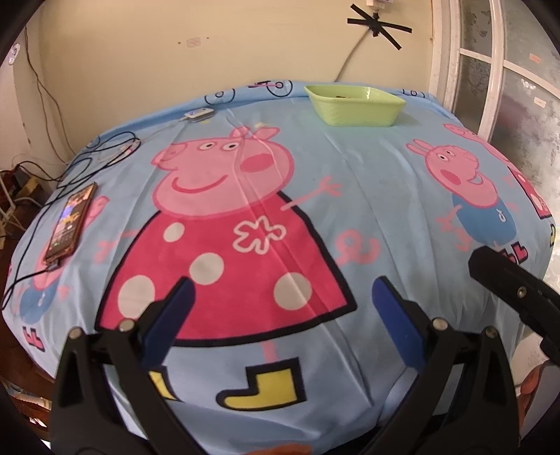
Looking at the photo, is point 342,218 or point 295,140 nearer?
point 342,218

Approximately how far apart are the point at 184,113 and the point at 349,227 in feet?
1.699

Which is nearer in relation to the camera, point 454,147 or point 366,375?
point 366,375

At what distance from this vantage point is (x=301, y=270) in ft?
0.499

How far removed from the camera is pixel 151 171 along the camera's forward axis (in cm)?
27.5

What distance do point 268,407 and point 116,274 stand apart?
0.551 feet

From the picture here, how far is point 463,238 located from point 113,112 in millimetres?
812

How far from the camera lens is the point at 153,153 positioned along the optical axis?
324mm

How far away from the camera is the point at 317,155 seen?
0.859ft

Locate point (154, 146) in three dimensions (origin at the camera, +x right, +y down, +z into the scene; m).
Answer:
(-0.253, -0.149, 0.353)

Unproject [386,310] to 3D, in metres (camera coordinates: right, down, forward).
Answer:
(0.050, 0.043, 0.090)

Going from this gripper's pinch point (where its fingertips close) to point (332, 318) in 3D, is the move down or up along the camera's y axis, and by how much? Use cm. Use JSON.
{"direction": "down", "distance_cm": 2.6}

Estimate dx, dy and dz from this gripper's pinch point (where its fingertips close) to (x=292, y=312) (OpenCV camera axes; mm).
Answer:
(7, 24, 0)

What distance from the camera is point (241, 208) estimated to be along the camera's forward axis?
0.659ft

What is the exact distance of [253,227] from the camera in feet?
0.602

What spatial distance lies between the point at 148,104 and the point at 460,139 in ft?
2.548

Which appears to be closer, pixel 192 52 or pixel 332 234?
pixel 332 234

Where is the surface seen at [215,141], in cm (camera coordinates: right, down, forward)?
(-10.9, -13.1, 32.3)

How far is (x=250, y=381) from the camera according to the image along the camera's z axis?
100 millimetres

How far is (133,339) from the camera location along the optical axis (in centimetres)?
5.6

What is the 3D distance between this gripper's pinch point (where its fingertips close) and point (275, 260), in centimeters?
3.0

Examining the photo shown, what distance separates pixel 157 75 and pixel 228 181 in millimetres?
477

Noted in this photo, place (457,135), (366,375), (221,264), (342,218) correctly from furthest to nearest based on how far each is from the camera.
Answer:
(457,135)
(342,218)
(221,264)
(366,375)

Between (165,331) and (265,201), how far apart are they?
15.3 cm

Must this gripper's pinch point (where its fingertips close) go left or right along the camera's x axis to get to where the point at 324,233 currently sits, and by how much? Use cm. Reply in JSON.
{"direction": "right", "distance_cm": 3.4}

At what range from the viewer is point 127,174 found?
281 millimetres

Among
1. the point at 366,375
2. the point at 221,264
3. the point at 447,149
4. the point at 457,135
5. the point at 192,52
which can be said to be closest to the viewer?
the point at 366,375
